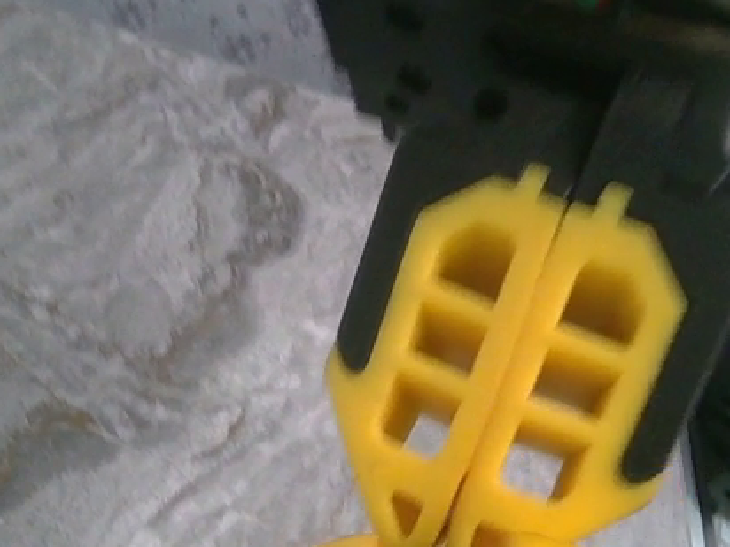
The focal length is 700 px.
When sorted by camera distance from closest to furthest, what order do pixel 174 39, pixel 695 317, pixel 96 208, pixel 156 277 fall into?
pixel 695 317 < pixel 156 277 < pixel 96 208 < pixel 174 39

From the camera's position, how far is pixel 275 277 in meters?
0.474

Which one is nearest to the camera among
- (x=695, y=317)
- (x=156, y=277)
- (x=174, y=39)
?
(x=695, y=317)

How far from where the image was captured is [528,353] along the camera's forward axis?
94 mm

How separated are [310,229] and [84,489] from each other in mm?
240

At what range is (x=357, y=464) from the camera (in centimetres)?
10.1

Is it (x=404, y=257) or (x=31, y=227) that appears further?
(x=31, y=227)

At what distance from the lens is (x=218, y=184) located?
0.531 meters

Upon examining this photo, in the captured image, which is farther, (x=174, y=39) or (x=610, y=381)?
(x=174, y=39)

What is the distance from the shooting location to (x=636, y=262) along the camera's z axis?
9.1 cm

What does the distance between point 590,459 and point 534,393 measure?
1.2 centimetres

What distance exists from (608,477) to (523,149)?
47mm

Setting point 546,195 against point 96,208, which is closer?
point 546,195

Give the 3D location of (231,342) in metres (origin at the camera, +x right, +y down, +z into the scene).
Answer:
(-0.080, 0.042, 0.426)

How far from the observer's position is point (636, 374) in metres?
0.091

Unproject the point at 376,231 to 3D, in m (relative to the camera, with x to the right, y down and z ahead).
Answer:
(0.002, -0.006, 0.101)

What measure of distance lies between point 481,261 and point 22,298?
38.3 centimetres

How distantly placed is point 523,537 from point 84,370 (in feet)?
1.164

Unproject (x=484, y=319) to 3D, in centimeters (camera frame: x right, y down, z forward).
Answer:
(1.7, 0.7, 9.7)

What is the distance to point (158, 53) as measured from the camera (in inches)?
25.45

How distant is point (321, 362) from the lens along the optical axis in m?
0.428

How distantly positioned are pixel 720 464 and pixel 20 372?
0.417m

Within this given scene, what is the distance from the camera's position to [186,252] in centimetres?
47.4
